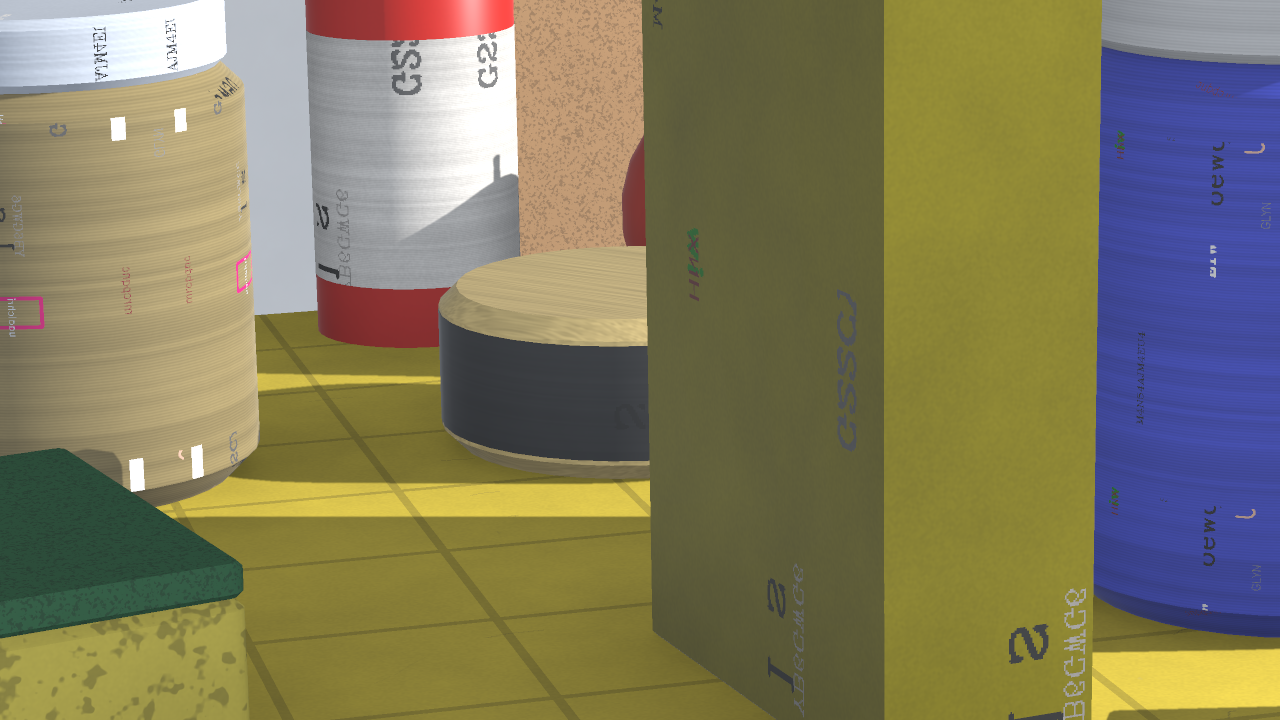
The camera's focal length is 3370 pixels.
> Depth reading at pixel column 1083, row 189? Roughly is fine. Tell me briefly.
Depth: 0.52 m.
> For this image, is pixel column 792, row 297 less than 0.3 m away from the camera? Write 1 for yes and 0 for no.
0
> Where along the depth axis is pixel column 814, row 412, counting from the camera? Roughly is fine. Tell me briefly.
Around 0.54 m.
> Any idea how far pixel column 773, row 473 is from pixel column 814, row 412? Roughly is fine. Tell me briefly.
About 0.02 m, straight-line.
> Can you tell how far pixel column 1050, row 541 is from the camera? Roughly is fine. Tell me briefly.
About 0.53 m from the camera.
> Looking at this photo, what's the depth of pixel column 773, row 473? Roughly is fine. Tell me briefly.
Close to 0.56 m.
